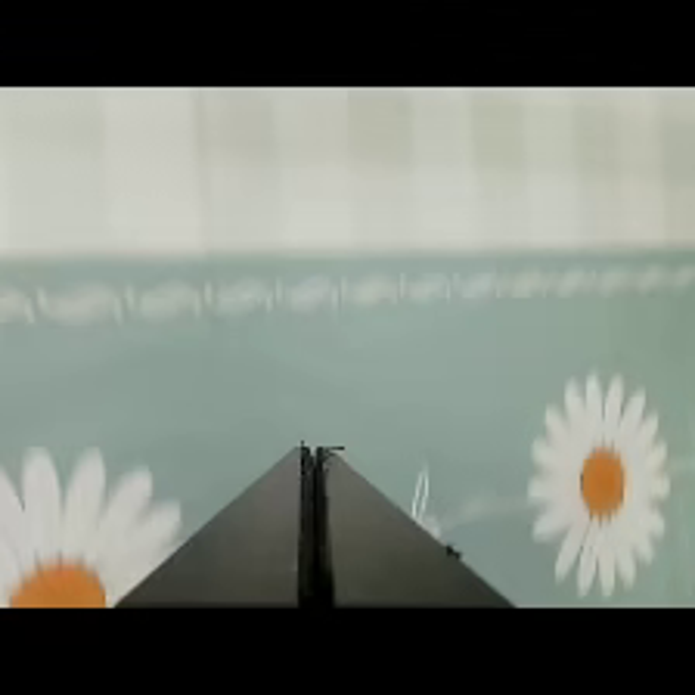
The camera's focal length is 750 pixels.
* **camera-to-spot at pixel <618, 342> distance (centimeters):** 45.4
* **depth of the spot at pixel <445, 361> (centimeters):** 38.9
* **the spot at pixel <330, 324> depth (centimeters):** 35.6
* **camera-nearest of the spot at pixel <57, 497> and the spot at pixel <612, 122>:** spot at pixel <57, 497>
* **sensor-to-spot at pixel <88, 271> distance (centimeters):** 30.2
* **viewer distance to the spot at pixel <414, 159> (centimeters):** 38.0
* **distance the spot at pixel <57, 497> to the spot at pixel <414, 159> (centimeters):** 23.4
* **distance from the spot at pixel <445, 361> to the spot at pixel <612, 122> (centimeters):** 19.6
